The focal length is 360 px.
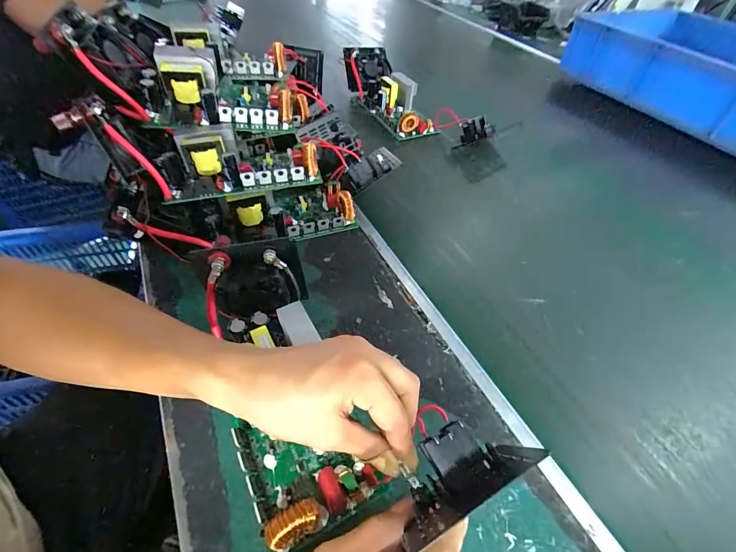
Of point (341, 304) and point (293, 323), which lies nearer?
point (293, 323)

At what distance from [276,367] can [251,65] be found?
51.5 cm

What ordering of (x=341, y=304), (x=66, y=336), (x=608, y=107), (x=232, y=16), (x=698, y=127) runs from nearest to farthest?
(x=66, y=336)
(x=341, y=304)
(x=698, y=127)
(x=608, y=107)
(x=232, y=16)

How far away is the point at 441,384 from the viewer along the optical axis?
356mm

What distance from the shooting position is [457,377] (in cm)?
36.0

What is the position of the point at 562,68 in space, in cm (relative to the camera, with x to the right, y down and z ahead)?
(46.1, -49.3, 87.6)

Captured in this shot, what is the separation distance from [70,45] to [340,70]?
1.950 feet

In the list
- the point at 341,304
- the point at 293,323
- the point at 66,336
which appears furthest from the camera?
the point at 341,304

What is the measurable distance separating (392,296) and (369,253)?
7.2 cm

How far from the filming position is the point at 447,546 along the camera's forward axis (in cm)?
19.7

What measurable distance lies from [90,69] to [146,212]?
177 mm

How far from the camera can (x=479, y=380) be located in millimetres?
360

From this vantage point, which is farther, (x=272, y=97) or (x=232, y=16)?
(x=232, y=16)

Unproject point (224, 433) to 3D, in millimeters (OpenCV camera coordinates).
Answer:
(-125, 136, 313)

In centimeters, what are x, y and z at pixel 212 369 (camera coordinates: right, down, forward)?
(-10.0, 6.0, 23.2)

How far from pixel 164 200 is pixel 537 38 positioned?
119.9 centimetres

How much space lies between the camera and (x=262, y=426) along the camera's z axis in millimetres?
225

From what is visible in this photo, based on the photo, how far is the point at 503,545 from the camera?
0.878 ft

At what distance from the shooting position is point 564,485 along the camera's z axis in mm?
298

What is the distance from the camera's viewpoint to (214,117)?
0.490m

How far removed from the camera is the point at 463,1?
1238 mm

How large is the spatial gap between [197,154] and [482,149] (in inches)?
18.64

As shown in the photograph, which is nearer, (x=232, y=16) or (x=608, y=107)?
(x=608, y=107)
